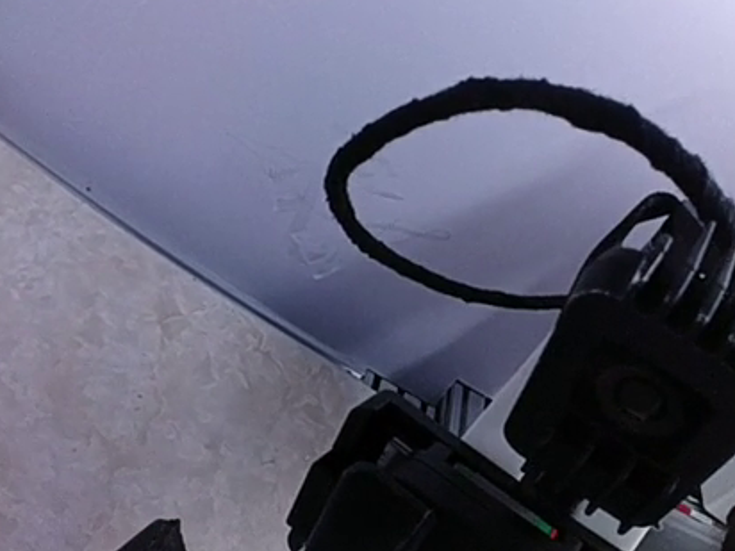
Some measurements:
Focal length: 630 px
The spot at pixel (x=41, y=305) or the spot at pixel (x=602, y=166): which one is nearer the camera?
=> The spot at pixel (x=41, y=305)
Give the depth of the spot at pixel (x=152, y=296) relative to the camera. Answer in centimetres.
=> Around 56.2 cm
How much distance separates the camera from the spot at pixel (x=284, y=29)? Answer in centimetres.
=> Around 57.1 cm
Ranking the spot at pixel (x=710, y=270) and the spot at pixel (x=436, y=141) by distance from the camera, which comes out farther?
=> The spot at pixel (x=436, y=141)
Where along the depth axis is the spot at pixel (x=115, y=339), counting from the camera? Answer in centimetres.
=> Around 49.8 cm
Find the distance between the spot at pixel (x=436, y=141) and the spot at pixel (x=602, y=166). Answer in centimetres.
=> Around 16.2 cm
